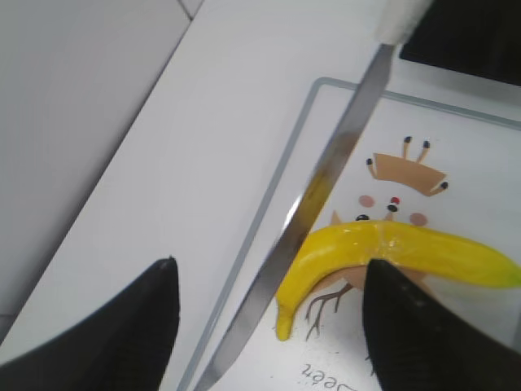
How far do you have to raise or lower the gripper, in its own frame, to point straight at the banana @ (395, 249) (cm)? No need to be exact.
Down: 8cm
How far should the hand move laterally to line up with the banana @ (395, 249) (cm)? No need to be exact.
Right: 9cm
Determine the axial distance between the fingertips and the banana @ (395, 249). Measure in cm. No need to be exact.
16cm
